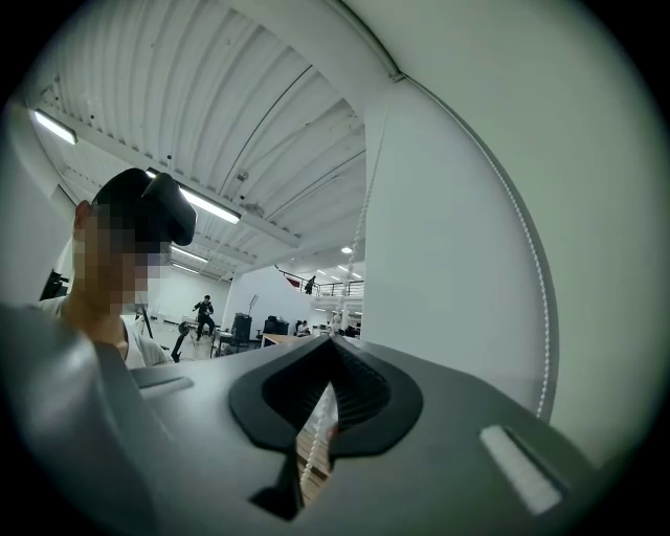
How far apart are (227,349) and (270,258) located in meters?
2.53

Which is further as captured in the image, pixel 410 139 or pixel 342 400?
pixel 410 139

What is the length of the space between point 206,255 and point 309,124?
3957 millimetres

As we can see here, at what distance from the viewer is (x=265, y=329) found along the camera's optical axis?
3.96 meters

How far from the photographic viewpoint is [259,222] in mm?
1950

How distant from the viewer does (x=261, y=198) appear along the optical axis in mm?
1626

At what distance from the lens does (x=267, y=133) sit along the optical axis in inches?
36.56

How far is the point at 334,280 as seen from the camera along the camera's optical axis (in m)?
4.10

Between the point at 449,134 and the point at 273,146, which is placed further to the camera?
the point at 273,146

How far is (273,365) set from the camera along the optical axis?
63 mm

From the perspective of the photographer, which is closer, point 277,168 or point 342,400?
point 342,400

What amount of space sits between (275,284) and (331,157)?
12.789 ft

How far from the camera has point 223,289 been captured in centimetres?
417.8

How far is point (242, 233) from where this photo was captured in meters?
2.46

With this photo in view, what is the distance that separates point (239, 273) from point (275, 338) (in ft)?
6.62

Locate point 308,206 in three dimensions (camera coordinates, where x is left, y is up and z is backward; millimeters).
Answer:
(300, 643, -1711)

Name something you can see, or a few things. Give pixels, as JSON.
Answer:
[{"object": "beads", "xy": [312, 450]}]

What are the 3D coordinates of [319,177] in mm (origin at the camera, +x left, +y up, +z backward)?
(136, 777, -1316)
